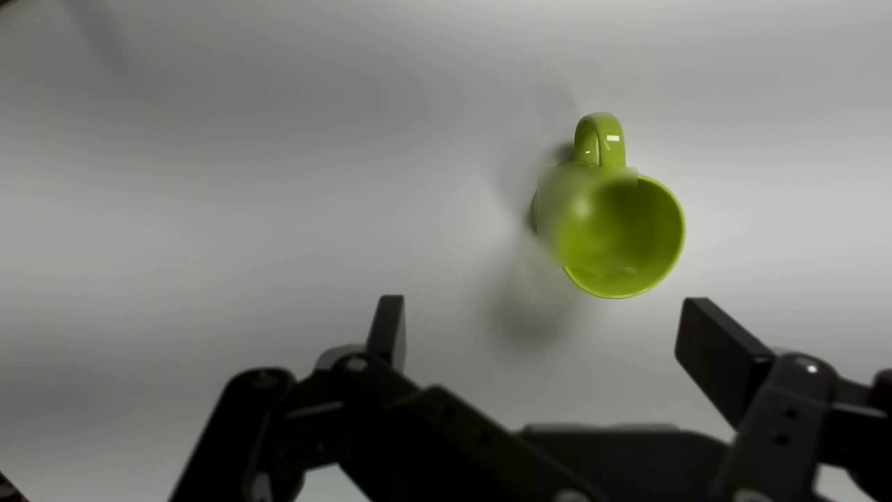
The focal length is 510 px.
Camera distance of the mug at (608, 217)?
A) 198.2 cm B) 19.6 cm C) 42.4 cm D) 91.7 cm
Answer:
C) 42.4 cm
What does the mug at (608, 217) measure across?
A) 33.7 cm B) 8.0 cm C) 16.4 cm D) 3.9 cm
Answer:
B) 8.0 cm
